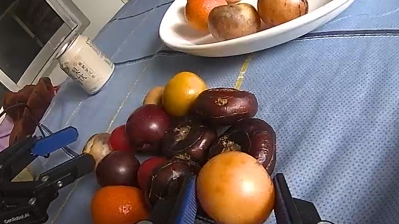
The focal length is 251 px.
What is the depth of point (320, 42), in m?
0.194
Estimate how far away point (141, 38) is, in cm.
39.2
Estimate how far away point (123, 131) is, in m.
0.204
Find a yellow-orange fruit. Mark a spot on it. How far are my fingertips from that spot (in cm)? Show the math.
Where the fingertips would meet: at (238, 186), depth ~ 12.9 cm
Yellow-orange fruit: at (235, 190), depth ~ 10.2 cm
Forward = object depth - fingertip depth = 10.2 - 12.9 = -2.7 cm
Right of the fingertips ~ -0.2 cm
Down from the fingertips ~ -0.6 cm
Total distance = sqrt(forward**2 + right**2 + down**2) = sqrt((-2.7)**2 + (-0.2)**2 + (-0.6)**2) = 2.8 cm
